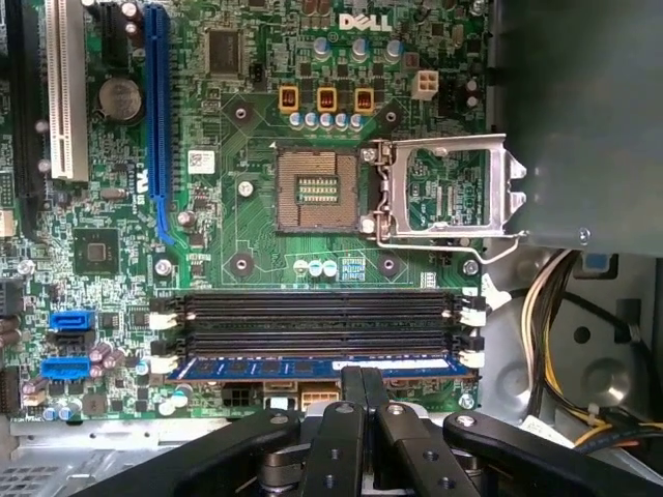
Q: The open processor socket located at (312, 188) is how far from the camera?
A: 20.6 centimetres
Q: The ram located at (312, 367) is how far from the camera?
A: 19.0 centimetres
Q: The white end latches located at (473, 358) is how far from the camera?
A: 19.9 centimetres
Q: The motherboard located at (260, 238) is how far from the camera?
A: 20.7 centimetres
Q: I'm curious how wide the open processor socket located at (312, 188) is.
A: 3.9 centimetres
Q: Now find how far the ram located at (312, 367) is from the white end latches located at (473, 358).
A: 7.9 centimetres
